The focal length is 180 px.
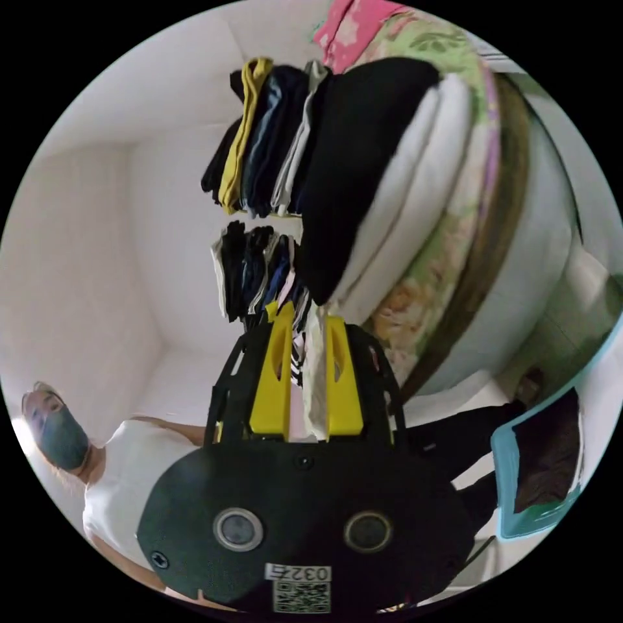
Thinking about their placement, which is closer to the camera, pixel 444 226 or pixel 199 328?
pixel 444 226

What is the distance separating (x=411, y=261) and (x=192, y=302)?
202.5 cm

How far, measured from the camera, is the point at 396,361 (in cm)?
18.6

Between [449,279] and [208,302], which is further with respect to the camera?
[208,302]

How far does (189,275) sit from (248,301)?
1.36 m

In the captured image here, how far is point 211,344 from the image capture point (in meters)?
2.01

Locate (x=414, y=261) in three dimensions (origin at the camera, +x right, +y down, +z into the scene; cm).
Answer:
(9.8, -5.3, 15.6)

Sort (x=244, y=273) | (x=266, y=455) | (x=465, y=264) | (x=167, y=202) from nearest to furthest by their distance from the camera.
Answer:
(x=266, y=455)
(x=465, y=264)
(x=244, y=273)
(x=167, y=202)

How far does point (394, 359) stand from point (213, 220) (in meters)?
1.59

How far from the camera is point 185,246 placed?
1.33m

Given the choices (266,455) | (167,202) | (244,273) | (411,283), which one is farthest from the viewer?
(167,202)

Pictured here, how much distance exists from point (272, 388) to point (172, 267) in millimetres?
1981

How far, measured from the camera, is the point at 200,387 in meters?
1.80

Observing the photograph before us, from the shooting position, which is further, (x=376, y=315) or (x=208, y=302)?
(x=208, y=302)

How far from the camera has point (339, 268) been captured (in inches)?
7.06

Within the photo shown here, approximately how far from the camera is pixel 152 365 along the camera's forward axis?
1741 mm

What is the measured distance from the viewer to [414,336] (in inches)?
6.50

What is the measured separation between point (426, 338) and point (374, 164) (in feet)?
0.51

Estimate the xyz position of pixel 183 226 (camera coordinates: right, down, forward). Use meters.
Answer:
(-1.106, -0.774, 1.225)

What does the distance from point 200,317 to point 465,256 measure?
6.997 ft

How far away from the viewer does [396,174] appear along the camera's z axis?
107 millimetres

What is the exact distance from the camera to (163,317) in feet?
5.80

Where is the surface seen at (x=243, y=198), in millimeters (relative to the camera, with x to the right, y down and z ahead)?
(-147, -251, 322)
